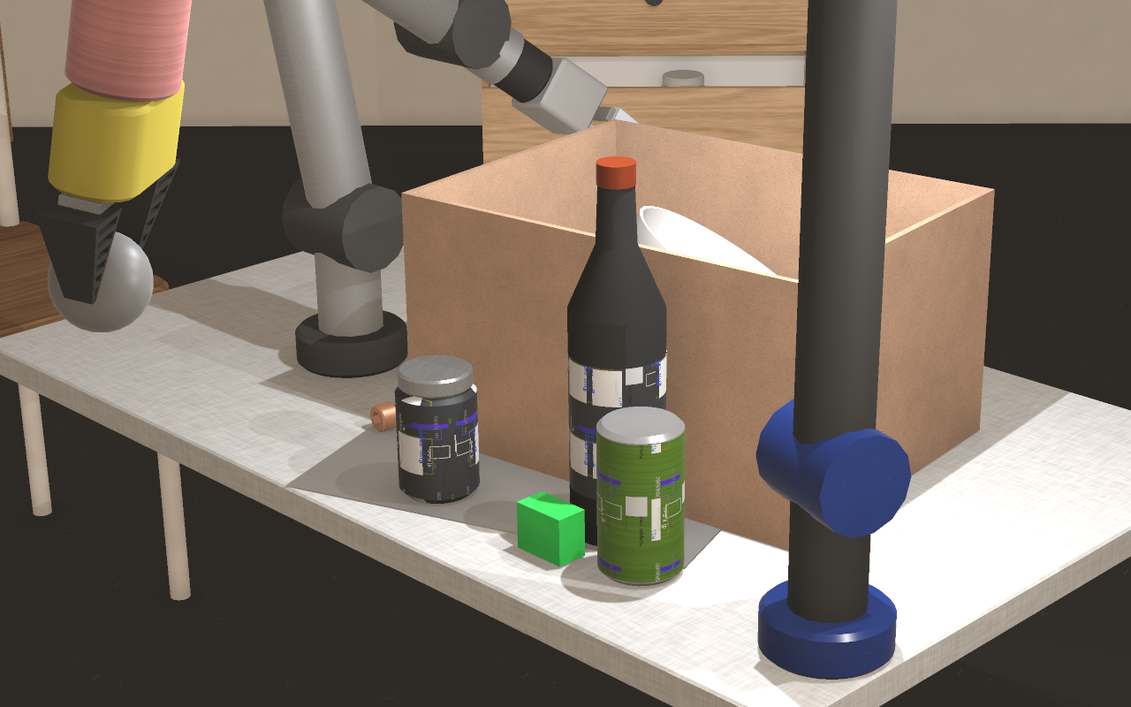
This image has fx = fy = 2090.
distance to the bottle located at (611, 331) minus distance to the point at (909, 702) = -1.07 metres
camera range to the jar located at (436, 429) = 1.68 metres
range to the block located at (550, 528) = 1.60 metres
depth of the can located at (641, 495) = 1.54 metres
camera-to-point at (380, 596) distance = 2.92 metres
